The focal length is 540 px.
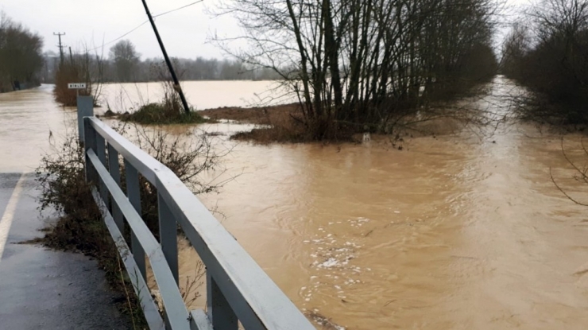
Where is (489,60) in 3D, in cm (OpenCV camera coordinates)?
(1028, -546, 2822)

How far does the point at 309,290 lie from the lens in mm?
5203

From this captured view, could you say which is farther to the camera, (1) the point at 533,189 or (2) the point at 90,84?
(2) the point at 90,84

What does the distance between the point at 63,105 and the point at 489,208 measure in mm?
29805

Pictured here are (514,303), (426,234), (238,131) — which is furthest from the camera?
(238,131)

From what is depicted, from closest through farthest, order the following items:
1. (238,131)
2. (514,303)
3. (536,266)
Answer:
(514,303) → (536,266) → (238,131)

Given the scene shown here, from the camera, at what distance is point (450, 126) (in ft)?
65.0

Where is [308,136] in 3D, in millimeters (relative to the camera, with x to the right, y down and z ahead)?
(433, -842, 15828)

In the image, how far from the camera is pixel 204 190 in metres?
7.29

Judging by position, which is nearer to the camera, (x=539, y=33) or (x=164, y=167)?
(x=164, y=167)

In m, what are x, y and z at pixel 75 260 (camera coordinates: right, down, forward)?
(-1.92, 0.84, 4.74)

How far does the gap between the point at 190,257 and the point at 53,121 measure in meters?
19.2

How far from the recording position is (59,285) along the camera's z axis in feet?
13.6

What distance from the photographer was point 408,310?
4.75 meters

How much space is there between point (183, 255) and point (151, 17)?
1899cm

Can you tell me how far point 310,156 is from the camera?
538 inches

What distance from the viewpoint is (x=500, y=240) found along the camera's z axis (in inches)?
268

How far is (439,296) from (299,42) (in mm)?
11224

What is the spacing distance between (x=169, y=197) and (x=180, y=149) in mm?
12776

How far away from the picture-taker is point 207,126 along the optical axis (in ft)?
73.2

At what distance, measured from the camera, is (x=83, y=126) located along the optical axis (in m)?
5.87

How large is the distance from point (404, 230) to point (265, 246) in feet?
6.34

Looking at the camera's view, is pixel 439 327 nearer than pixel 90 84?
Yes
